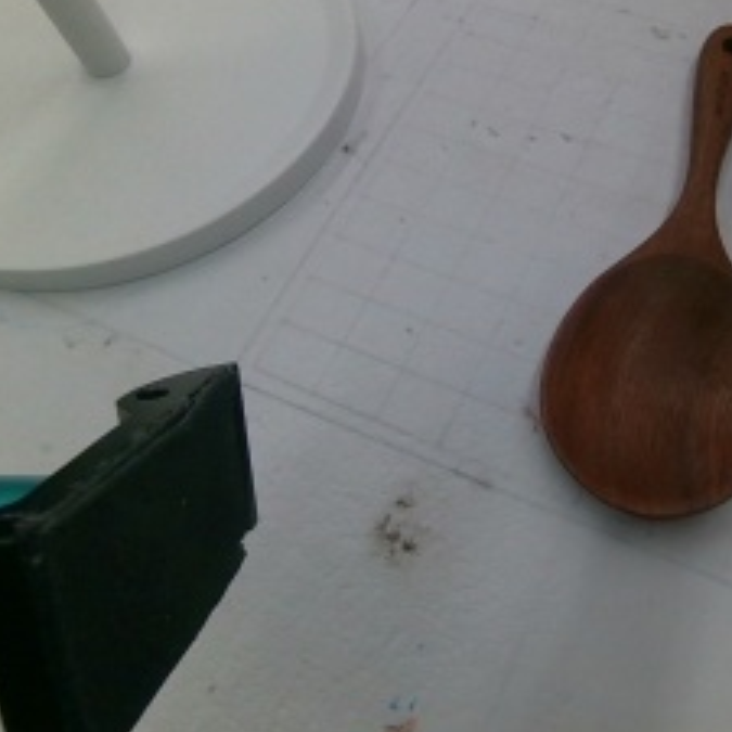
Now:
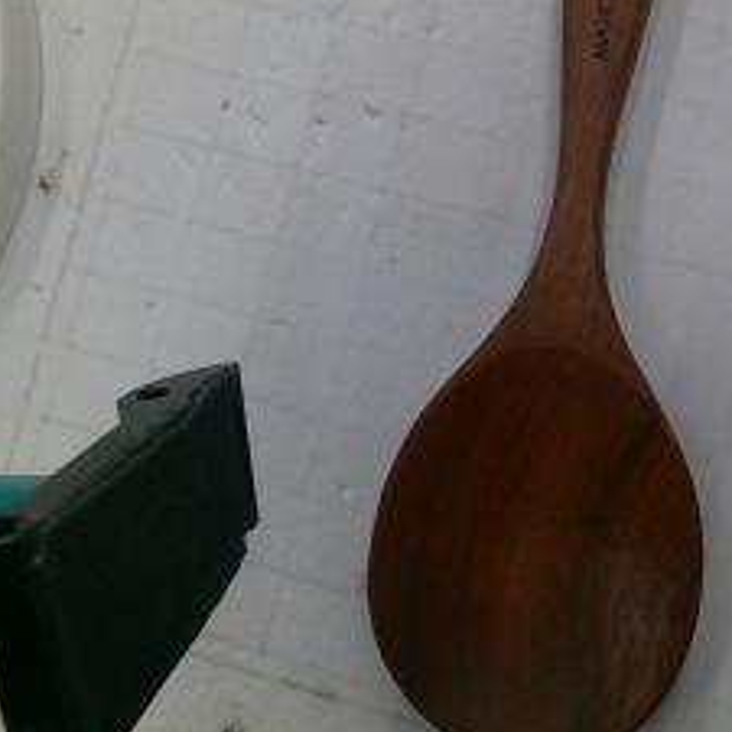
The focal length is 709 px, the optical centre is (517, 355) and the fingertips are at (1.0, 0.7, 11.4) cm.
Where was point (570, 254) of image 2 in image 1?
[696, 207]
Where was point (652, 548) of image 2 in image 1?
out of view
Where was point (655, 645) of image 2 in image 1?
out of view
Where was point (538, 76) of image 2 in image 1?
[673, 133]
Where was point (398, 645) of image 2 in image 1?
[558, 430]
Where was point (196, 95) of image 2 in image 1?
[455, 116]
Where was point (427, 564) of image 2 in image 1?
[585, 377]
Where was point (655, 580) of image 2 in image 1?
out of view
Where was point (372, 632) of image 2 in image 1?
[533, 432]
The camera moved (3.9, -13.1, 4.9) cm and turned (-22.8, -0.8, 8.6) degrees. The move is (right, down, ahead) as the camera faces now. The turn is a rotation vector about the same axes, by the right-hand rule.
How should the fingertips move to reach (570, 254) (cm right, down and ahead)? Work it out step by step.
Same point in image 1: (696, 207)
Lens distortion: small
With the camera's turn undone = (696, 207) rotated by (22.8, 0.8, -8.6) degrees = (690, -168)
Shift in y = -168 - 254 = -422 px
Pixels from centre = -168 - 355 = -523 px
Depth = (focal length * move down - pixels from centre * move ahead) / shift = (709 * (-13.1) - (-523) * 4.9) / (-422) = (-9287.9 - (-2562.7)) / (-422) = -6725.2 / (-422) = 15.9 cm
Right of the camera = (x - centre x) * depth / focal length = (570 - 517) * 15.9 / 709 = 1.2 cm
Down from the camera = (y - centre y) * depth / focal length = (254 - 355) * 15.9 / 709 = -2.3 cm
Offset = (right, down, depth) - fingertips = (1.2, -2.3, 15.9) - (1.0, 0.7, 11.4) = (0.2, -3.0, 4.5) cm
Between the fingers? no
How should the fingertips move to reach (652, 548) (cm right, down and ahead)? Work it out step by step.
Same point in image 1: out of view, so can't triangulate
Estimated depth ≈ 15.5 cm
Right of the camera = (x - centre x) * depth / focal length = (652 - 517) * 15.5 / 709 = 3.0 cm
Down from the camera = (y - centre y) * depth / focal length = (548 - 355) * 15.5 / 709 = 4.2 cm
Offset = (right, down, depth) - fingertips = (3.0, 4.2, 15.5) - (1.0, 0.7, 11.4) = (2.0, 3.5, 4.1) cm
Between the fingers? no
